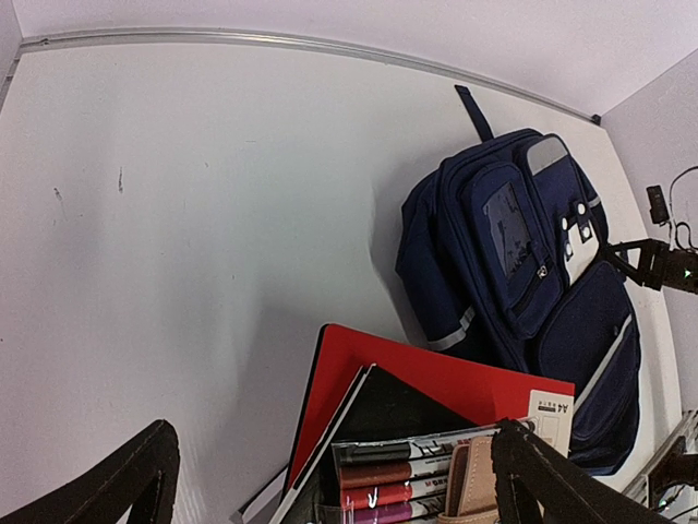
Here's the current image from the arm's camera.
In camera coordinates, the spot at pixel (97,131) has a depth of 29.6 centimetres.
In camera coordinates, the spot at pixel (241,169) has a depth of 33.8 centimetres.
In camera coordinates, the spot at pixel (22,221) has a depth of 24.6 centimetres.
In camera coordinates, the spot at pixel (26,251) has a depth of 24.1 centimetres.
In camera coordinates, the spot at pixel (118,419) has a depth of 23.4 centimetres.
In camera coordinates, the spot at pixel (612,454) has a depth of 33.3 centimetres.
